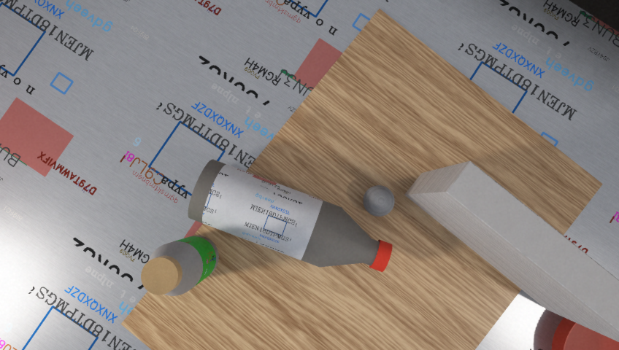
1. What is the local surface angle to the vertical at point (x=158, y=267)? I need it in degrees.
about 90 degrees
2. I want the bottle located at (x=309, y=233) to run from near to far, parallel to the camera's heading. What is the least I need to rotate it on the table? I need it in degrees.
about 73 degrees
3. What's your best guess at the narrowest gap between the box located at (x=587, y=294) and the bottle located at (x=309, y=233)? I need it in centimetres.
about 5.2 cm
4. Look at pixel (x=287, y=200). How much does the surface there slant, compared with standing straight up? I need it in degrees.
about 51 degrees
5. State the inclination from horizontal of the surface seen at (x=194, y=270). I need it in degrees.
about 67 degrees
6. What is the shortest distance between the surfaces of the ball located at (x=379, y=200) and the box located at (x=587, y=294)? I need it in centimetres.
about 1.5 cm
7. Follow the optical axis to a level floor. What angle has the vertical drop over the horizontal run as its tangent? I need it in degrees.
about 87 degrees
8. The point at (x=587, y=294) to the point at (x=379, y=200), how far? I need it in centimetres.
about 19.6 cm
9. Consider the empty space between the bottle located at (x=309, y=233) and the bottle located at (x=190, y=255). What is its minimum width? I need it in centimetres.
about 1.7 cm
